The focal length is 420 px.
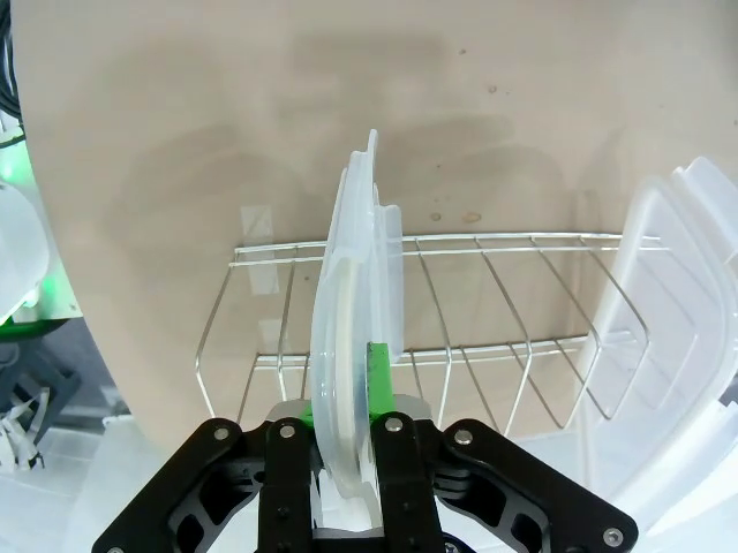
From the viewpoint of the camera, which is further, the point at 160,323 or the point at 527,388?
the point at 527,388

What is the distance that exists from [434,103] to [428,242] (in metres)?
0.08

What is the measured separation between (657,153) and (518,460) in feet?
0.77

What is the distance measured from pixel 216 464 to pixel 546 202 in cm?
22.6

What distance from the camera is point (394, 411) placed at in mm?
107

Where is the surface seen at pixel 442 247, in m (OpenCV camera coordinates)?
(0.042, -0.022, 0.253)

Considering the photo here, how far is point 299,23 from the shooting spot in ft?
0.62

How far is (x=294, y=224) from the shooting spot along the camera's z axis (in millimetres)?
245

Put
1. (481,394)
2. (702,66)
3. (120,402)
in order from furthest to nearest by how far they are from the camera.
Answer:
1. (120,402)
2. (481,394)
3. (702,66)

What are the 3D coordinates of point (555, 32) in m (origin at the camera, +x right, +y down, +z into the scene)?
(0.101, -0.140, 0.189)

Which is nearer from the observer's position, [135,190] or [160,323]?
[135,190]

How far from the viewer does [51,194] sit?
0.752 ft

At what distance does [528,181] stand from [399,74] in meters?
0.10

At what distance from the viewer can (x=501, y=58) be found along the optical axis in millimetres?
199

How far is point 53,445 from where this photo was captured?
4.942 feet

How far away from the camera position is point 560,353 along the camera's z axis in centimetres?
29.7

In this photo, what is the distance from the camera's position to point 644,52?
0.19 m

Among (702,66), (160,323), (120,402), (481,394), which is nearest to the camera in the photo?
(702,66)

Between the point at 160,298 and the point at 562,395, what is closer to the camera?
the point at 160,298

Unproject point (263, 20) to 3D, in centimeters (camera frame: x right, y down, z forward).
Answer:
(-5.9, -14.0, 18.7)

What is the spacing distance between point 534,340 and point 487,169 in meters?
0.13

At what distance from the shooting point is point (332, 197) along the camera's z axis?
0.778 feet

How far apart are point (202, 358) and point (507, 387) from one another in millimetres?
237
